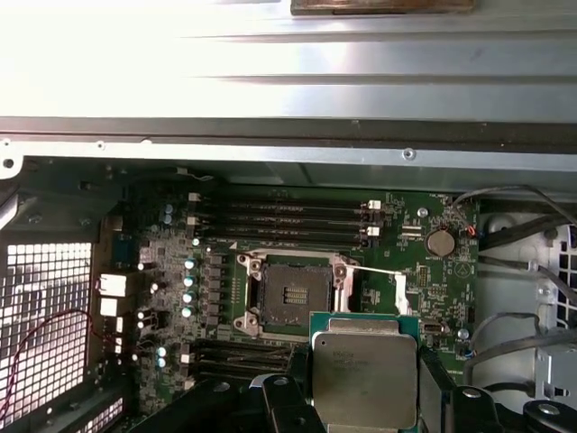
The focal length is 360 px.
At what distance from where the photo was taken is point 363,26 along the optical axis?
0.307 metres

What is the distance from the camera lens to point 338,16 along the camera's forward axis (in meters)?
0.310

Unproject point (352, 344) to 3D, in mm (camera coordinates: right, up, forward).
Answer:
(27, -49, 144)

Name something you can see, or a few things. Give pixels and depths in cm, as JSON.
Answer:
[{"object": "cpu", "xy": [364, 377], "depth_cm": 14.2}]

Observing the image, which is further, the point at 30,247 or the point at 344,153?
the point at 30,247

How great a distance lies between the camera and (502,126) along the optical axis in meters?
0.142

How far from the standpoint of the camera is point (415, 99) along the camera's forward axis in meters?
0.292

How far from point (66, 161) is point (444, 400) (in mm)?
230

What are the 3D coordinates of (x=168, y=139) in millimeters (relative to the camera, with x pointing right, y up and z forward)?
(-54, 38, 162)

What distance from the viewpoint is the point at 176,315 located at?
0.315m

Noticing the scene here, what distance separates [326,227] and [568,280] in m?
0.187

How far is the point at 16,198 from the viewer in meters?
0.189

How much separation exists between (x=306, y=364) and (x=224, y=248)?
0.608 ft

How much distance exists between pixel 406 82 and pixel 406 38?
39 millimetres

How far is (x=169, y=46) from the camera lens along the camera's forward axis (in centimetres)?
32.1

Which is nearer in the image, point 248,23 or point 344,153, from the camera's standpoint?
point 344,153

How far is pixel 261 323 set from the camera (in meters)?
0.299

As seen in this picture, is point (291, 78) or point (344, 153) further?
point (291, 78)
